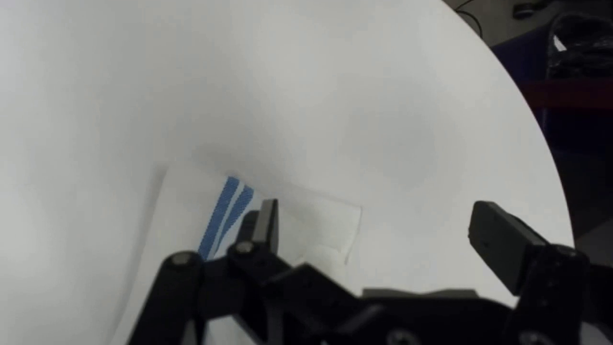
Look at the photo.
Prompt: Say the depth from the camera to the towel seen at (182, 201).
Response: 29.8 cm

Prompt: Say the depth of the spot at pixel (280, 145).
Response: 32.0 cm

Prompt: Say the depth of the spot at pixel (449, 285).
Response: 39.2 cm

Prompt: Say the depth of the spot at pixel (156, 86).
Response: 28.4 cm

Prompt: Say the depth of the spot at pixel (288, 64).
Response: 31.6 cm

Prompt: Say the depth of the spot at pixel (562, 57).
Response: 96.8 cm

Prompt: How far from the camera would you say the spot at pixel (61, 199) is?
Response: 27.1 cm

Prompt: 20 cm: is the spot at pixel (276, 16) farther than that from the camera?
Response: yes

